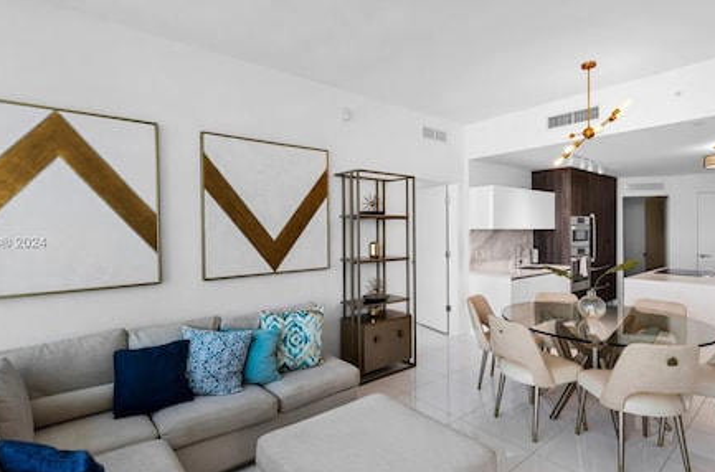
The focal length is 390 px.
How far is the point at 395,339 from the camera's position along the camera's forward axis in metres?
3.89

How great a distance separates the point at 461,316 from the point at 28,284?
180 inches

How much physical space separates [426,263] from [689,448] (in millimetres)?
3265

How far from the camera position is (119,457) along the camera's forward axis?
1.84 metres

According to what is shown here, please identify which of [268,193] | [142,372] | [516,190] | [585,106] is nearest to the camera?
[142,372]

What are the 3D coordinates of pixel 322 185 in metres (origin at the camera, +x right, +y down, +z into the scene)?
(-0.33, -0.49, 3.81)

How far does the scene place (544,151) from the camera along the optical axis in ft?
15.8

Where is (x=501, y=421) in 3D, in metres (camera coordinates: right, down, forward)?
(1.12, 1.44, 2.94)

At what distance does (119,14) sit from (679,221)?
8721 millimetres

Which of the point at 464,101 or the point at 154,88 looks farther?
the point at 464,101

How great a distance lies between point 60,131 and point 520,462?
3692 millimetres

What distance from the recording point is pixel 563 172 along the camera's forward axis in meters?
5.95

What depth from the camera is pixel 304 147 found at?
369 cm

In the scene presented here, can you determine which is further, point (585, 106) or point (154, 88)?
point (585, 106)

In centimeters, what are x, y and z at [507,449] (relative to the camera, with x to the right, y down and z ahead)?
(103, 146, 257)

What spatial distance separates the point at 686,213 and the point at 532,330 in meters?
6.26

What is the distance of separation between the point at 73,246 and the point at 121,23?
1.62m

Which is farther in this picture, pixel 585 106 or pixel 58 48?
pixel 585 106

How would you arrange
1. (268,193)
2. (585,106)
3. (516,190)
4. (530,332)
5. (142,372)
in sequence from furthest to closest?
(516,190) → (585,106) → (268,193) → (530,332) → (142,372)

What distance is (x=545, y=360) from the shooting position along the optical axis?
9.59 feet

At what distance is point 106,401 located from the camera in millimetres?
2353

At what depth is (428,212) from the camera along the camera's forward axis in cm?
528

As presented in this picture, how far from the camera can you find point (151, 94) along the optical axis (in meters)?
2.95
